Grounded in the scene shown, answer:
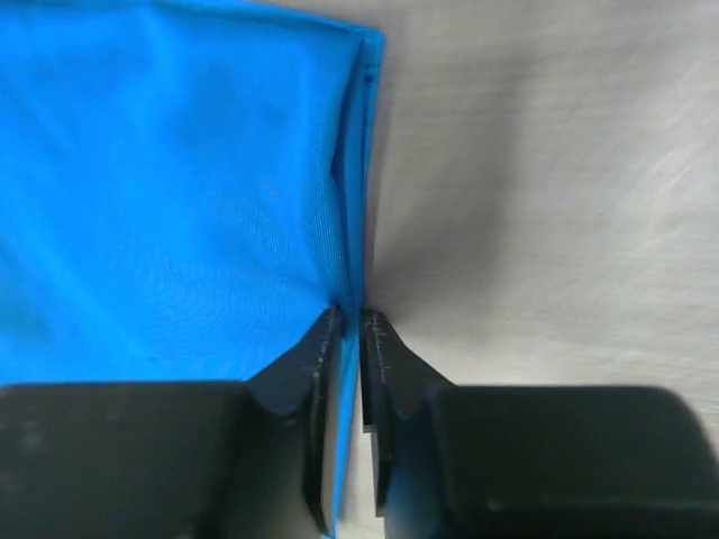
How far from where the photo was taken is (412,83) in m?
0.112

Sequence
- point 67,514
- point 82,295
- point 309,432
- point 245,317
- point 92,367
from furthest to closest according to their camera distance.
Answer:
point 92,367, point 82,295, point 245,317, point 309,432, point 67,514

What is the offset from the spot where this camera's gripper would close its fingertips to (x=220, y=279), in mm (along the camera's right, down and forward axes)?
(-49, -14, 14)

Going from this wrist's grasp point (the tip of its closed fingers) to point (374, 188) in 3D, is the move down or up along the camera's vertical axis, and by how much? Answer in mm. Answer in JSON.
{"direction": "up", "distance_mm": 42}

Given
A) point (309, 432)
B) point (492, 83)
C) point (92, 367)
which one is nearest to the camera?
point (309, 432)

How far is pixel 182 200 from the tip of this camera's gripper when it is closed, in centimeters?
7.1

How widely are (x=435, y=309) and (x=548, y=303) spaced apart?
0.112ft

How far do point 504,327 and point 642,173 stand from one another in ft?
0.187

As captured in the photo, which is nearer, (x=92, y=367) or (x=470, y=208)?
(x=470, y=208)

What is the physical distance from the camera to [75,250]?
182 mm

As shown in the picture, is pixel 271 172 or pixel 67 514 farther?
pixel 271 172

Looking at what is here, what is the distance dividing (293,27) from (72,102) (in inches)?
3.36

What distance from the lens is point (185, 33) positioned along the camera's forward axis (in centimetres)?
11.9

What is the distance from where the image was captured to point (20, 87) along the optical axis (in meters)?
0.148

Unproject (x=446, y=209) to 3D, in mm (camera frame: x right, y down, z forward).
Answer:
(24, -17, 125)

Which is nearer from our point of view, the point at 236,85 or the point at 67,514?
the point at 67,514

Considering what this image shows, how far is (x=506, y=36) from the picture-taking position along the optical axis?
10.0cm

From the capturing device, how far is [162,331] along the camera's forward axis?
0.627 feet

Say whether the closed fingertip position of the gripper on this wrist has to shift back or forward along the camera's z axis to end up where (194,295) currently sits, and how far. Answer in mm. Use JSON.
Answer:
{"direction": "forward", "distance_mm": 24}

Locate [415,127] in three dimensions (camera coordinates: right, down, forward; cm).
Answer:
(1.4, -3.8, 11.7)

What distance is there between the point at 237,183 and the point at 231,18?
4.6cm

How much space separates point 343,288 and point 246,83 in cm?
6.8

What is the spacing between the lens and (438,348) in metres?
0.150

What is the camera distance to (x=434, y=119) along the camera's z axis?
11.4 cm

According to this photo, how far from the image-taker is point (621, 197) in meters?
0.108

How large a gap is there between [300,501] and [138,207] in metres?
0.129

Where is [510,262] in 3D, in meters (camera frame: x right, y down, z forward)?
(0.043, -0.002, 0.126)
